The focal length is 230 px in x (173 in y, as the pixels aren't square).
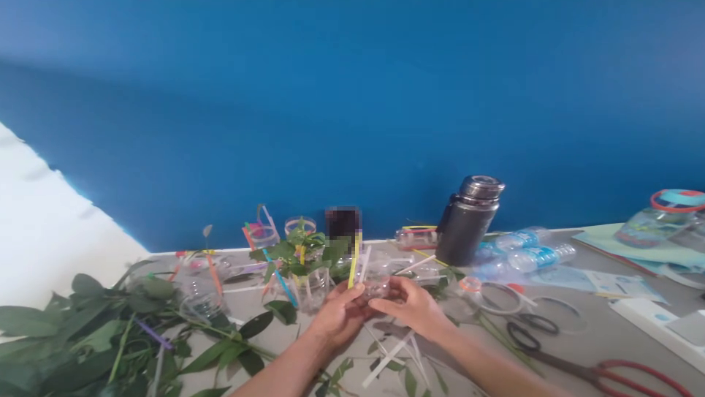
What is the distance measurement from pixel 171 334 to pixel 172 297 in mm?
78

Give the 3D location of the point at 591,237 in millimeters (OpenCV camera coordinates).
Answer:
(656, 145, 620)

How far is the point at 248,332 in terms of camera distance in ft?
1.138

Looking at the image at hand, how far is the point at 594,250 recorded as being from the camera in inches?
22.38

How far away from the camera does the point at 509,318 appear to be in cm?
37.3

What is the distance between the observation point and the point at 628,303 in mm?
389

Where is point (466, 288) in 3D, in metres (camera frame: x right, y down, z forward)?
(0.184, 0.195, 0.348)

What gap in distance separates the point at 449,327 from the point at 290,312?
274mm

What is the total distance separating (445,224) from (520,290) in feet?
0.742

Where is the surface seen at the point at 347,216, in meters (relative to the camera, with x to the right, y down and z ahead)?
(-0.011, 0.062, 0.565)

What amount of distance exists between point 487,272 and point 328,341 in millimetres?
372

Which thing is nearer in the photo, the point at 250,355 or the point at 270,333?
the point at 250,355

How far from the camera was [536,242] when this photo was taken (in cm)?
54.5

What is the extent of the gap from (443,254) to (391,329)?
257mm

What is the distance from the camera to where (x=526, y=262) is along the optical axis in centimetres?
48.3

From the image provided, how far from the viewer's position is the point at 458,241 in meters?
0.479

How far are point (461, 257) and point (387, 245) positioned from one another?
181 mm

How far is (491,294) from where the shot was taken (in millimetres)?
423

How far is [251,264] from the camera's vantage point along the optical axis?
0.511 metres
